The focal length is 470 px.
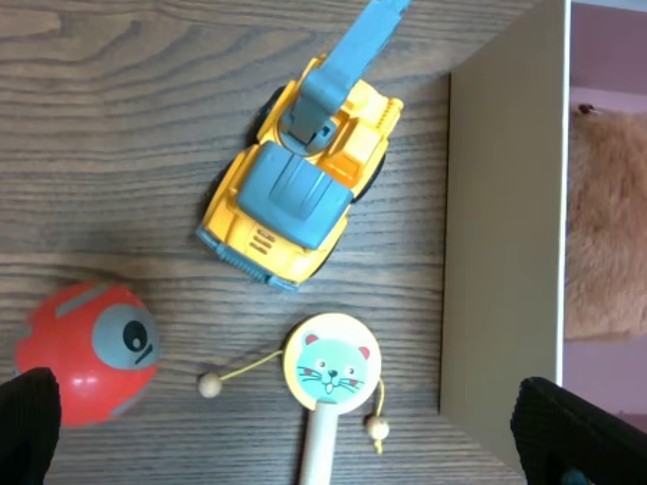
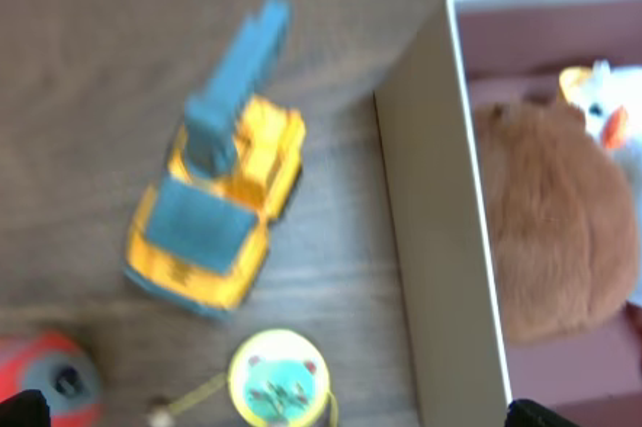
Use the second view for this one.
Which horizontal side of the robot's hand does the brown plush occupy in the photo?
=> right
